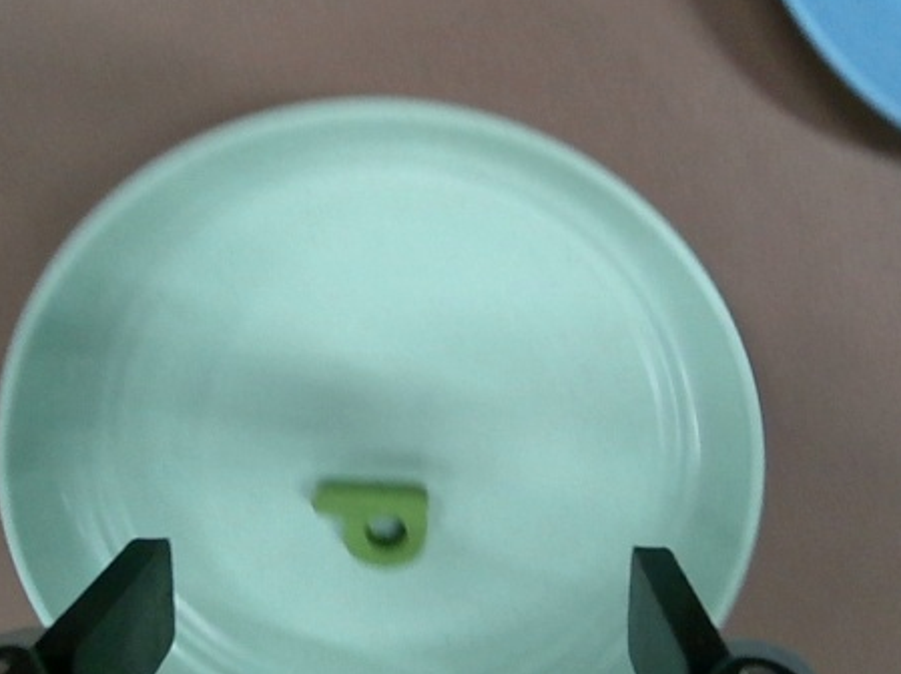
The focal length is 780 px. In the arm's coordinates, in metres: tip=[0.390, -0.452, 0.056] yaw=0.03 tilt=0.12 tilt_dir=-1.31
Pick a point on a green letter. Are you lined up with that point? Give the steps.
Green letter: at (376, 518)
Where the gripper would land: (409, 471)
Error right in the image ≈ -0.009 m
Error up in the image ≈ -0.015 m
Image right, in the arm's axes = (cos(yaw), sin(yaw)) = (cos(0.03), sin(0.03)) = (1.000, 0.030)
Image up, in the arm's axes = (-sin(yaw), cos(yaw)) = (-0.030, 1.000)
Move = error right * image right + error up * image up = -0.009 * (1.000, 0.030) + (-0.015) * (-0.030, 1.000) = (-0.009, -0.015) m
Target = tip + move = (0.390, -0.452) + (-0.009, -0.015) = (0.381, -0.467) m
Length of the move = sqrt((-0.009)^2 + (-0.015)^2) = 0.017 m
Lined up (within 0.02 m)? 0.017 < 0.02, so yes
